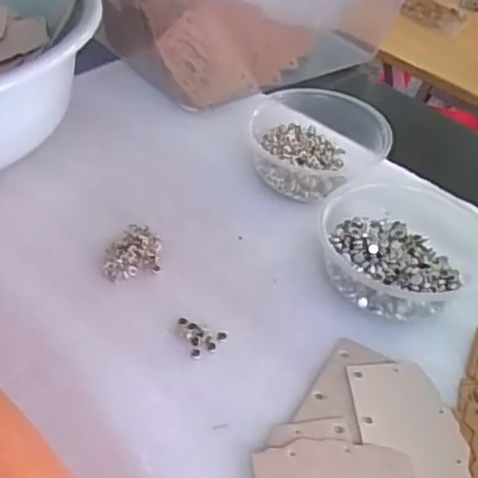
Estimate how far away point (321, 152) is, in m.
0.46
